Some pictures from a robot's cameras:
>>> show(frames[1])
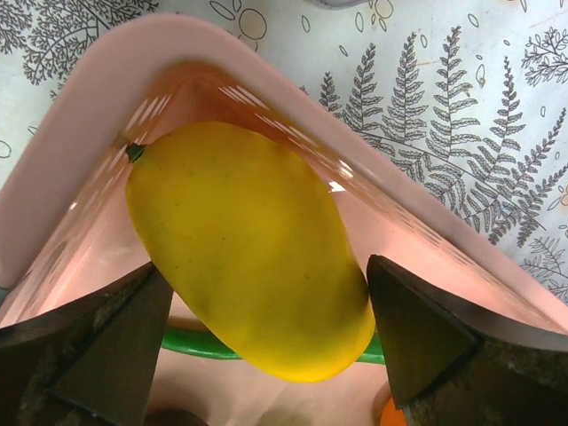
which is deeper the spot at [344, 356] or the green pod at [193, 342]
green pod at [193, 342]
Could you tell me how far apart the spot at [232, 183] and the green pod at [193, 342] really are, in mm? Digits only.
99
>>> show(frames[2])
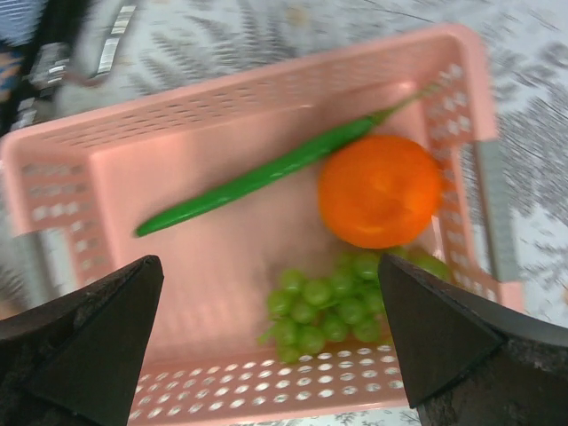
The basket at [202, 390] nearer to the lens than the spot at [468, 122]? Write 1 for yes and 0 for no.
0
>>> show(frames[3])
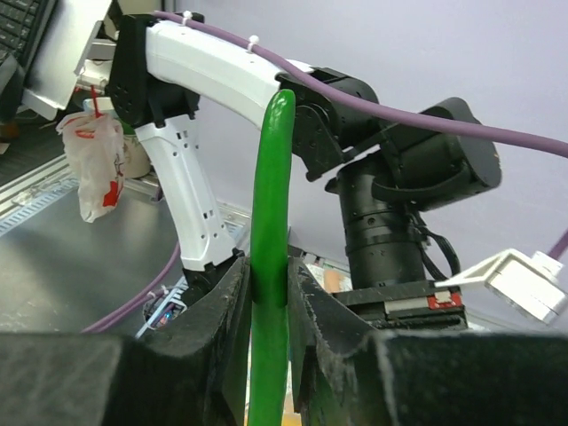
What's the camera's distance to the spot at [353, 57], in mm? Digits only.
630
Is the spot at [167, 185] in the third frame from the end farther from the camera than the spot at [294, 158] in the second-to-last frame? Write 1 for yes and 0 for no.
0
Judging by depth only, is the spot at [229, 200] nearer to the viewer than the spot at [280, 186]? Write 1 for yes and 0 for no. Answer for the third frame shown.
0
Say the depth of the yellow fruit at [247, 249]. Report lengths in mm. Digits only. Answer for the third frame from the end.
114
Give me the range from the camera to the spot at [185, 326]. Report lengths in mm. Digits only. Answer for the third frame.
79
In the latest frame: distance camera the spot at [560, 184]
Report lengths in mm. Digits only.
627
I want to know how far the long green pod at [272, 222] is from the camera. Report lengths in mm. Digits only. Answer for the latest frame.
130
